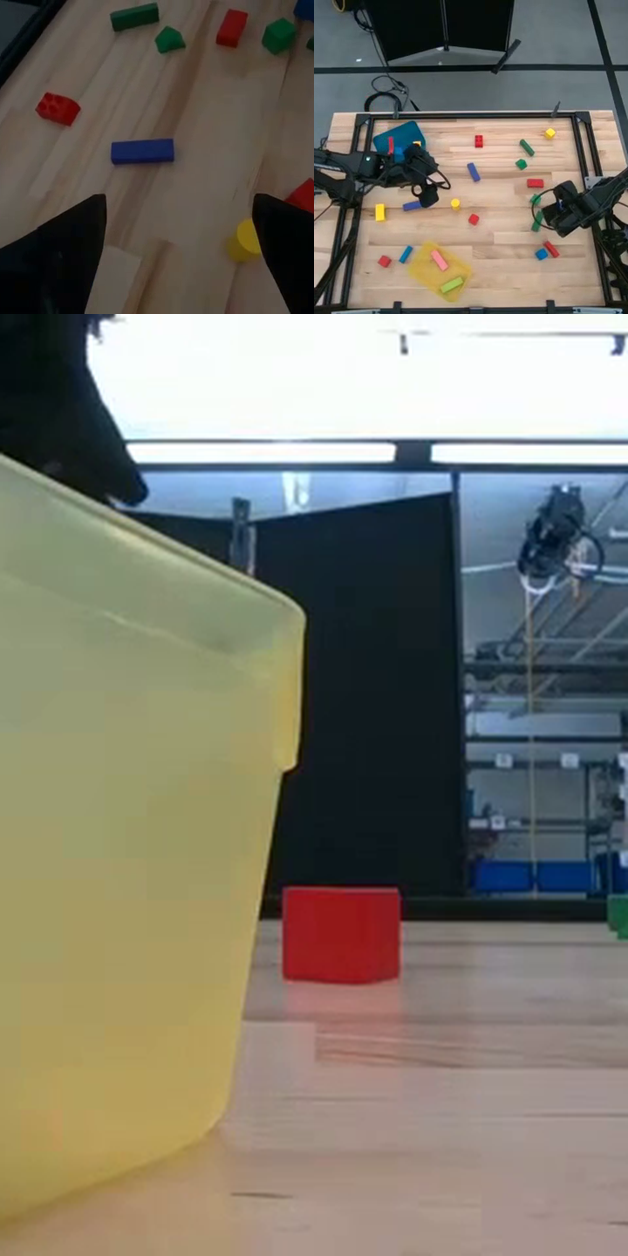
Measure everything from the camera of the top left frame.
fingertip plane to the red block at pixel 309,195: 15.3 cm.
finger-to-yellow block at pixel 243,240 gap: 15.3 cm.
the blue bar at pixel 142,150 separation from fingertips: 22.8 cm.
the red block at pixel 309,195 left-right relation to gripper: Right.
